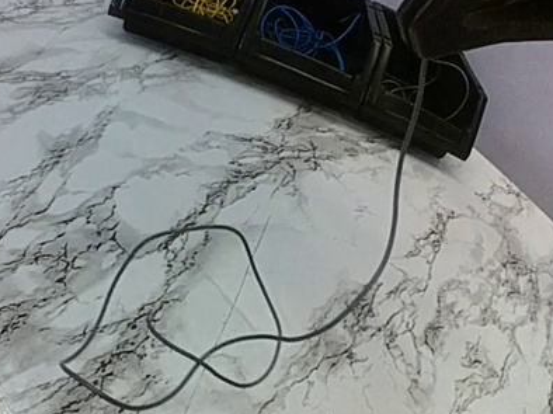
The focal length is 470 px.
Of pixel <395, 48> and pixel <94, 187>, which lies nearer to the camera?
Measured from the camera, the closer of pixel <395, 48> and pixel <94, 187> is pixel <94, 187>.
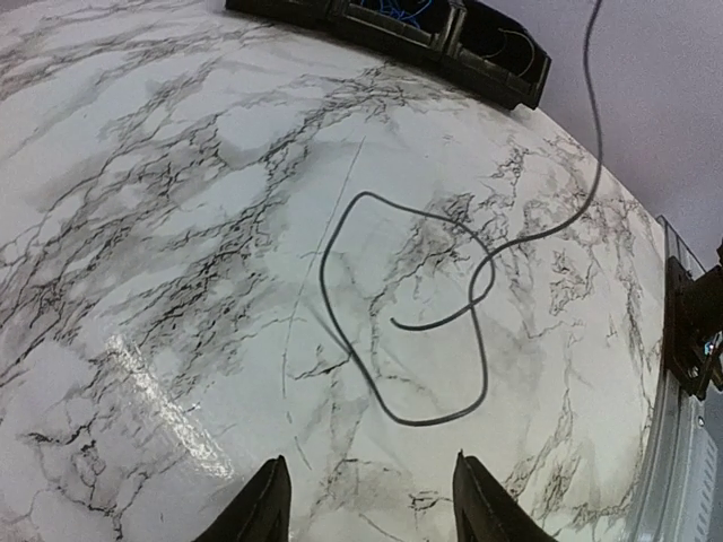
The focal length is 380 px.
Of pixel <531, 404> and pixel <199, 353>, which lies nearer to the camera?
Measured from the camera, the closer of pixel <531, 404> and pixel <199, 353> is pixel <199, 353>.
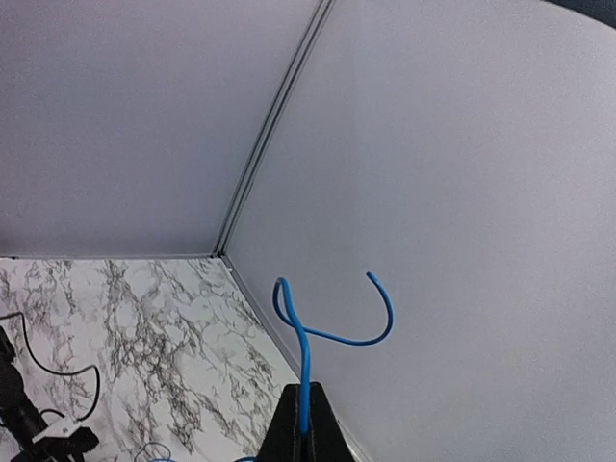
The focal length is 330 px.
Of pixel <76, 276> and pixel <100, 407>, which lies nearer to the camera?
Measured from the camera, the closer of pixel <76, 276> and pixel <100, 407> is pixel <100, 407>.
